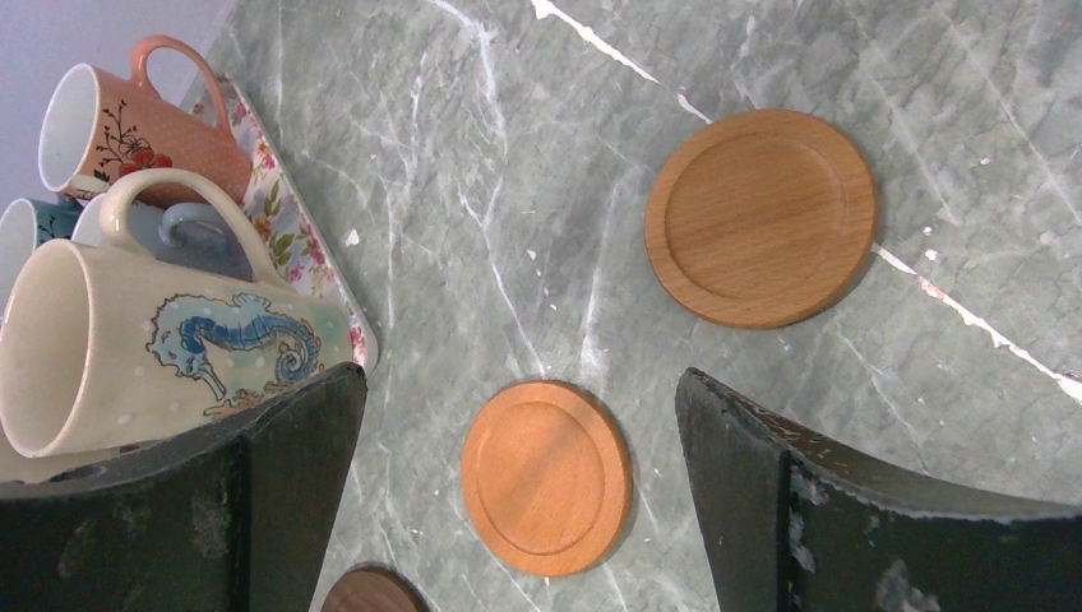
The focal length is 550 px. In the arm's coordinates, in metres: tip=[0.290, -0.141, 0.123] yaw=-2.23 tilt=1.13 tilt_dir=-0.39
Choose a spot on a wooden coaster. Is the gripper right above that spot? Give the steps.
Wooden coaster: pixel (761, 209)
Where the gripper would land: (650, 387)
Gap right in the picture: about 0.052 m
Gap up in the picture: about 0.070 m
Picture right, in the arm's axes = (cos(yaw), sin(yaw)) = (cos(-2.23), sin(-2.23)) = (-0.612, -0.790)
Picture up, in the arm's axes = (-sin(yaw), cos(yaw)) = (0.790, -0.612)
Move = gap right * picture right + gap up * picture up = 0.052 * (-0.612, -0.790) + 0.070 * (0.790, -0.612) = (0.023, -0.084) m
Target = tip + move = (0.290, -0.141) + (0.023, -0.084) = (0.313, -0.225) m
Distance to move = sqrt(0.023^2 + (-0.084)^2) = 0.087 m
Lined up (within 0.02 m)? 0.087 >= 0.02, so no
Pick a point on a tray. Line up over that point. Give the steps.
Tray: pixel (276, 209)
Where the gripper would land: (650, 387)
Gap right in the picture: about -0.269 m
Gap up in the picture: about 0.127 m
Picture right, in the arm's axes = (cos(yaw), sin(yaw)) = (cos(-2.23), sin(-2.23)) = (-0.612, -0.790)
Picture up, in the arm's axes = (-sin(yaw), cos(yaw)) = (0.790, -0.612)
Move = gap right * picture right + gap up * picture up = -0.269 * (-0.612, -0.790) + 0.127 * (0.790, -0.612) = (0.265, 0.135) m
Target = tip + move = (0.290, -0.141) + (0.265, 0.135) = (0.555, -0.006) m
Distance to move = sqrt(0.265^2 + 0.135^2) = 0.297 m
Lined up before the move (within 0.02 m)? 0.297 >= 0.02, so no
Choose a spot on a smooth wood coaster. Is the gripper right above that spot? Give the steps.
Smooth wood coaster: pixel (370, 589)
Where the gripper would land: (650, 387)
Gap right in the picture: about -0.161 m
Gap up in the picture: about -0.111 m
Picture right, in the arm's axes = (cos(yaw), sin(yaw)) = (cos(-2.23), sin(-2.23)) = (-0.612, -0.790)
Picture up, in the arm's axes = (-sin(yaw), cos(yaw)) = (0.790, -0.612)
Move = gap right * picture right + gap up * picture up = -0.161 * (-0.612, -0.790) + (-0.111) * (0.790, -0.612) = (0.011, 0.195) m
Target = tip + move = (0.290, -0.141) + (0.011, 0.195) = (0.301, 0.054) m
Distance to move = sqrt(0.011^2 + 0.195^2) = 0.195 m
Lined up (within 0.02 m)? 0.195 >= 0.02, so no
